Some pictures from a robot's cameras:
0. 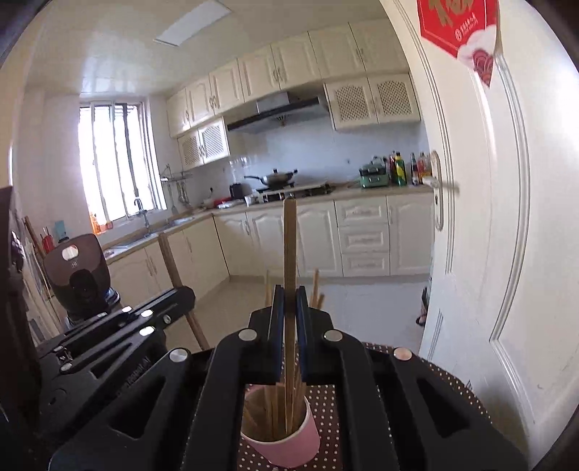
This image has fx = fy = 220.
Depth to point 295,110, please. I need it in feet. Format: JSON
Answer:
{"value_ft": 5.1}
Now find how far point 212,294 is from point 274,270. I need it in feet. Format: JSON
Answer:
{"value_ft": 2.1}
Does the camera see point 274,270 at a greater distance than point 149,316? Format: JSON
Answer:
{"value": true}
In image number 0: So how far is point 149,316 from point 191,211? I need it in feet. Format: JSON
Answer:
{"value_ft": 8.3}
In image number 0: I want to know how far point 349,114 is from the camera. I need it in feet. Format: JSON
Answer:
{"value_ft": 5.1}
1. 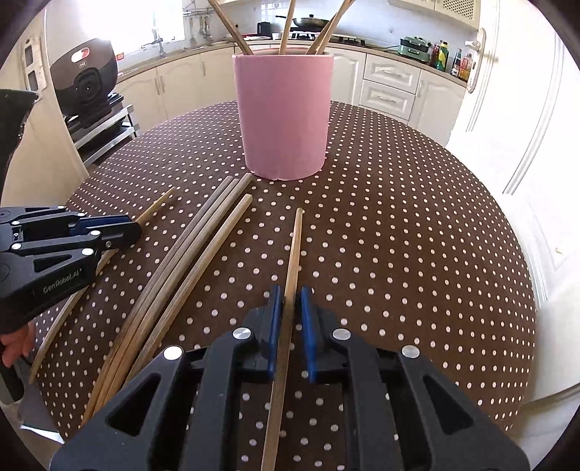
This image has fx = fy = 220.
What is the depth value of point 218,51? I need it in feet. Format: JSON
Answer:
{"value_ft": 4.3}
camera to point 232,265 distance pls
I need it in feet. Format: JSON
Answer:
{"value_ft": 0.4}
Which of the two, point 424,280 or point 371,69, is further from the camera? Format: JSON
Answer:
{"value": "point 371,69"}
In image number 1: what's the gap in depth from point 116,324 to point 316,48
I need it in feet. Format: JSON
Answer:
{"value_ft": 0.1}
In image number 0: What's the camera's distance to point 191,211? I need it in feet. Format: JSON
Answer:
{"value_ft": 7.8}
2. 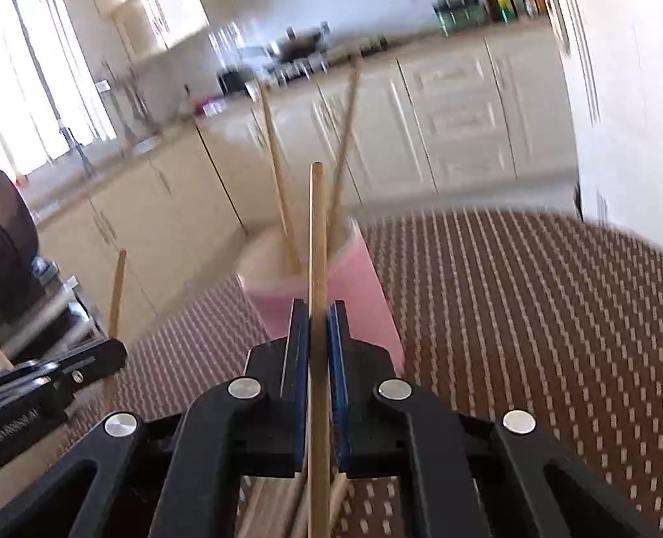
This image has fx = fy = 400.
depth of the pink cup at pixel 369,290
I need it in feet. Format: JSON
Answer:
{"value_ft": 0.8}
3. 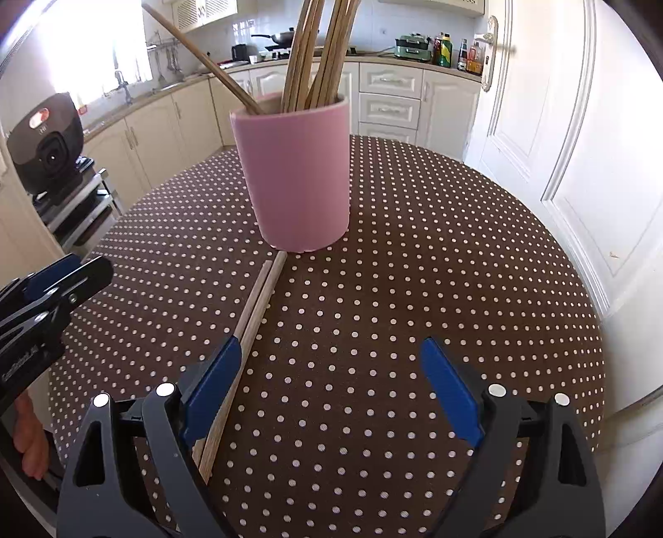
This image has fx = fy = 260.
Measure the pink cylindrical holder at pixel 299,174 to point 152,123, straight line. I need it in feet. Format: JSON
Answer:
{"value_ft": 5.5}
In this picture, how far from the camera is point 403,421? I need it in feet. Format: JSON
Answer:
{"value_ft": 0.4}
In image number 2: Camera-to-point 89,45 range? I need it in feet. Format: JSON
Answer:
{"value_ft": 6.1}
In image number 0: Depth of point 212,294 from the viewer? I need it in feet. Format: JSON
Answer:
{"value_ft": 6.5}
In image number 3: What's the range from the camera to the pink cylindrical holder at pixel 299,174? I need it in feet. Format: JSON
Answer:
{"value_ft": 0.5}
